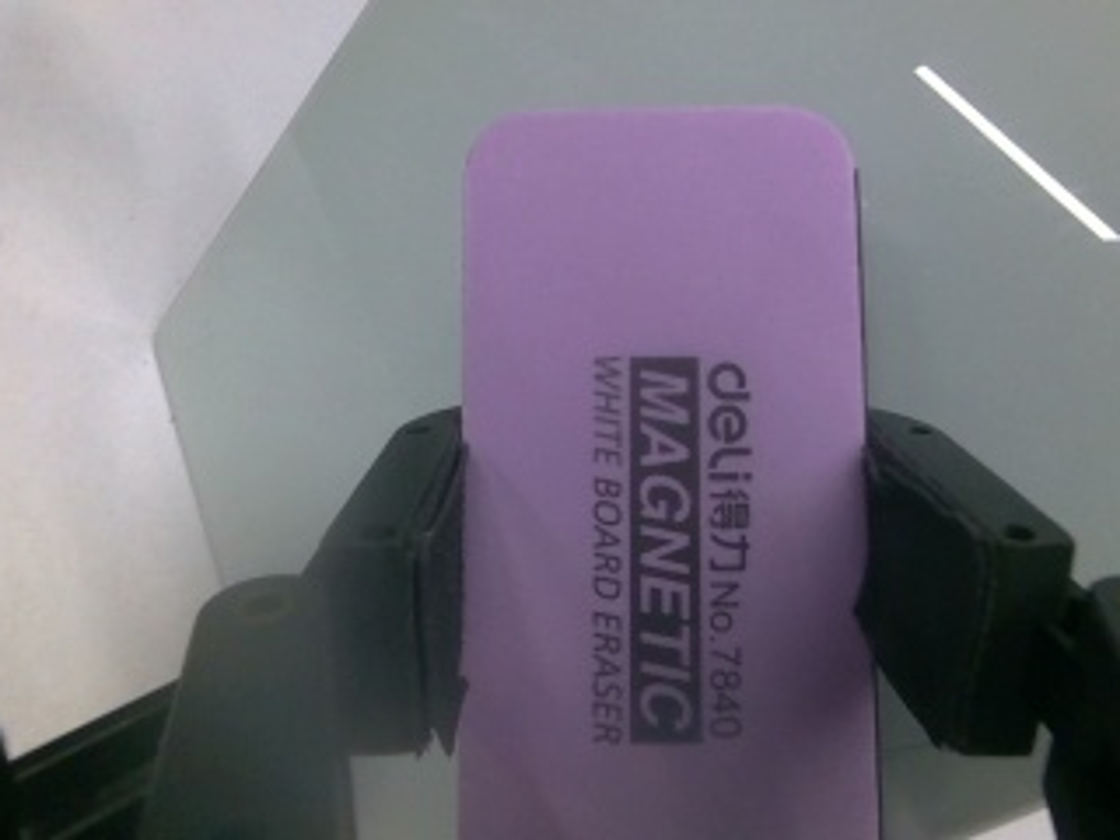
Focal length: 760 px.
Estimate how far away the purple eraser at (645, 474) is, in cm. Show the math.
Physical size: about 4.1 cm
Endpoints: (470, 474), (859, 474)
Size in the image = 859 - 470 = 389 px
Depth = focal length * physical size / size in the image = 760 * 4.1 / 389 = 8.0 cm
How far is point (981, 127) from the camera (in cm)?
10.8
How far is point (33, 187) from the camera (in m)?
0.268
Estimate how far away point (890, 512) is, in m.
0.076
